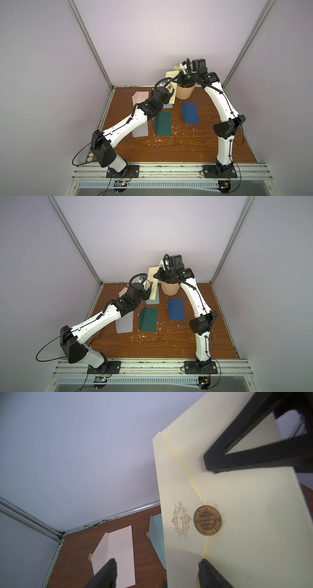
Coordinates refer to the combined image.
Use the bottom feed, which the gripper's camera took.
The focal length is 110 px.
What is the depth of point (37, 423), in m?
0.286
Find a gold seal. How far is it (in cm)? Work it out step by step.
Pixel: (208, 520)
Endpoints: (193, 520), (221, 520)
Size in pixels = 221 - 193 = 28 px
Physical size ≈ 2.3 cm
Distance from the camera = focal length × physical size / size in pixels = 110 × 2.3 / 28 = 9.0 cm
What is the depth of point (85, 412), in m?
0.290
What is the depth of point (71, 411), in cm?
28.3
